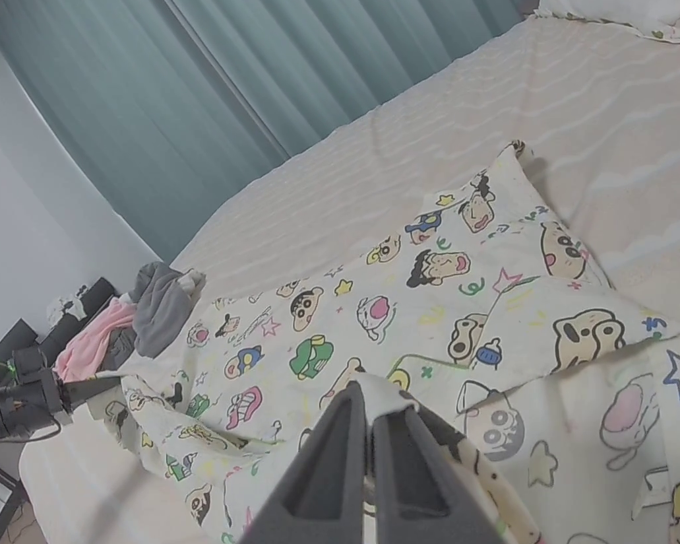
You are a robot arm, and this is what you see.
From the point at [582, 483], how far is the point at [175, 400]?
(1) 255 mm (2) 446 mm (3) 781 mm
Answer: 2
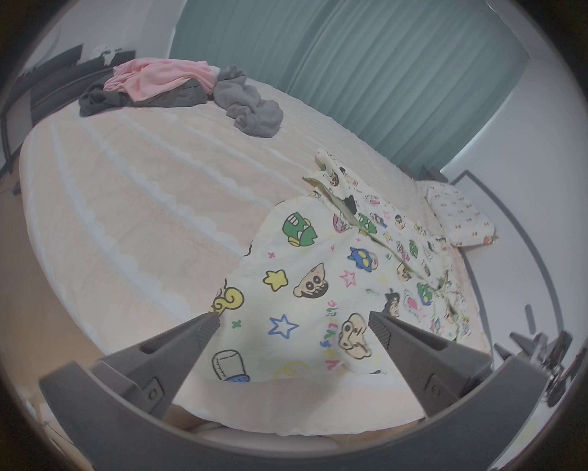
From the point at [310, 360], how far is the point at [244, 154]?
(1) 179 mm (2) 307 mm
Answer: 2
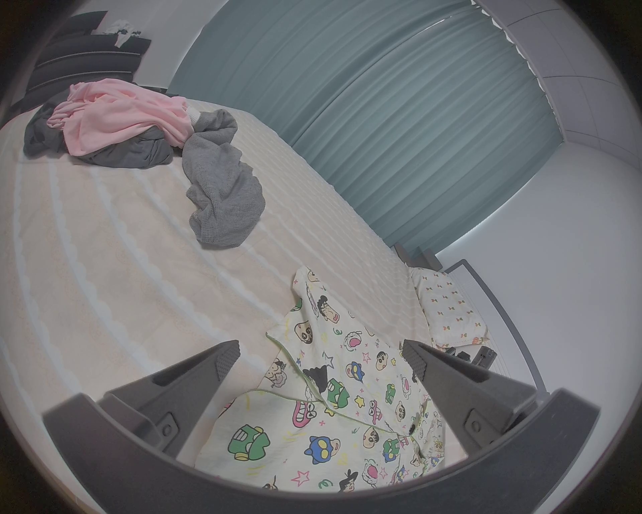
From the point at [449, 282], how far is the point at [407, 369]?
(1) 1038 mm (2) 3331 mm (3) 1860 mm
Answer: 1
